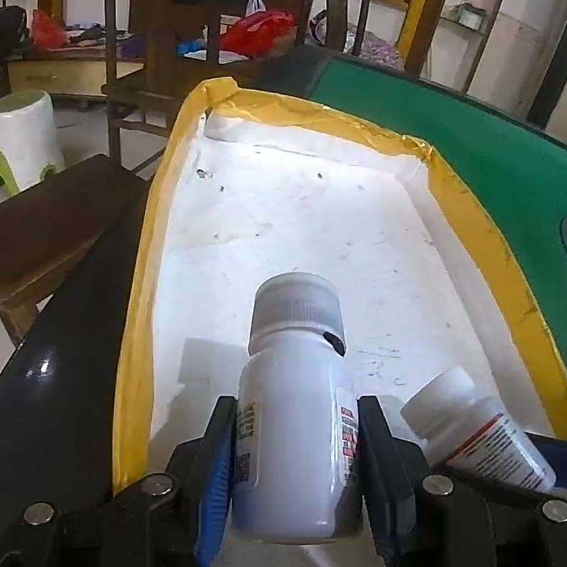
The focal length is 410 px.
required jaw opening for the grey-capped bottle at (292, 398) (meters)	0.03
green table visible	yes
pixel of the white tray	(317, 213)
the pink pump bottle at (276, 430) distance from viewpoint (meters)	not in the image
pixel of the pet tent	not visible
